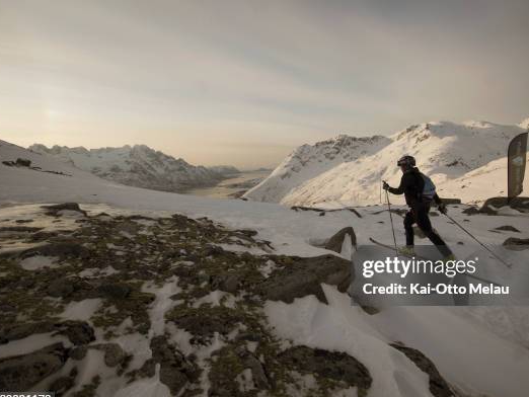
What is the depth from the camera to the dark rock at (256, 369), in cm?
305.5
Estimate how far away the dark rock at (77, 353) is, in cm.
285.6
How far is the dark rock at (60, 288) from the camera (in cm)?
380.9
